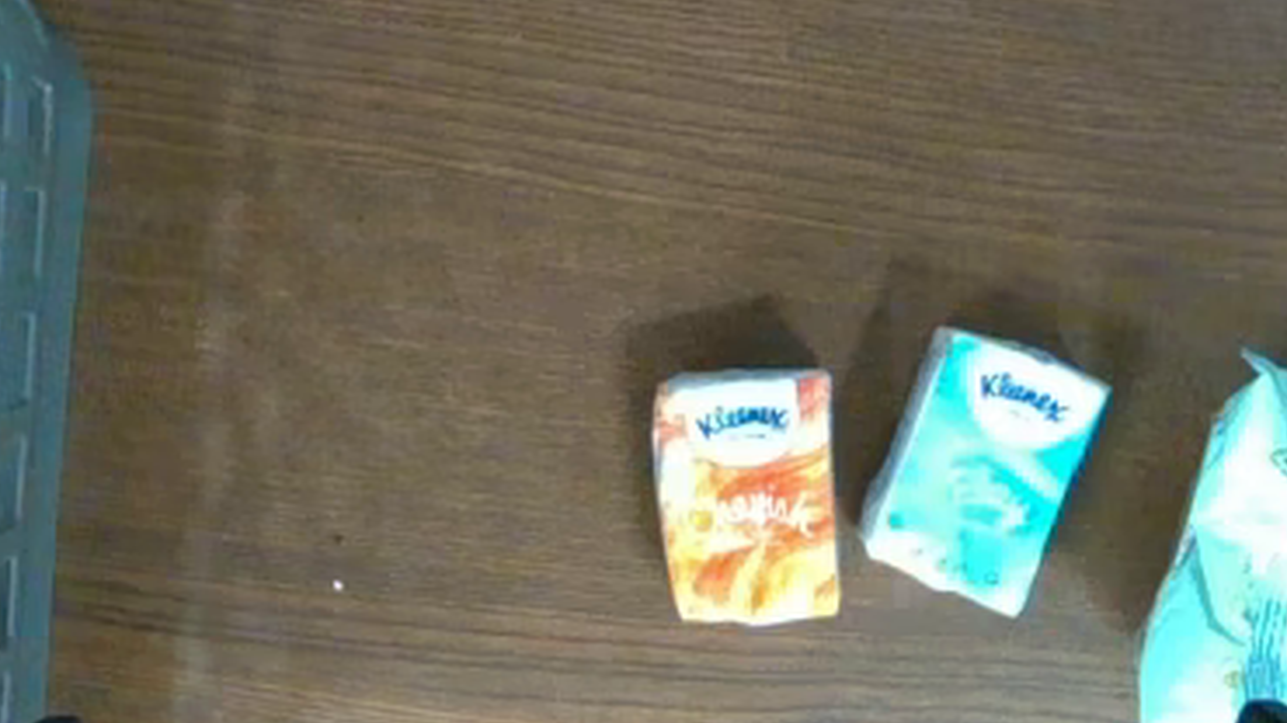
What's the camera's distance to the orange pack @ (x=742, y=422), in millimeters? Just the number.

345

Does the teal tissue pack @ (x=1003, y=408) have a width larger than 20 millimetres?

yes

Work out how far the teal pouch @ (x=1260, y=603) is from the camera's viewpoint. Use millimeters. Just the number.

324

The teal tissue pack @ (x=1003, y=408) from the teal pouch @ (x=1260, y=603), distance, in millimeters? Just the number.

91

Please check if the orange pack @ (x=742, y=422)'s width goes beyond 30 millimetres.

yes

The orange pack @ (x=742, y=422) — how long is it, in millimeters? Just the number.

77

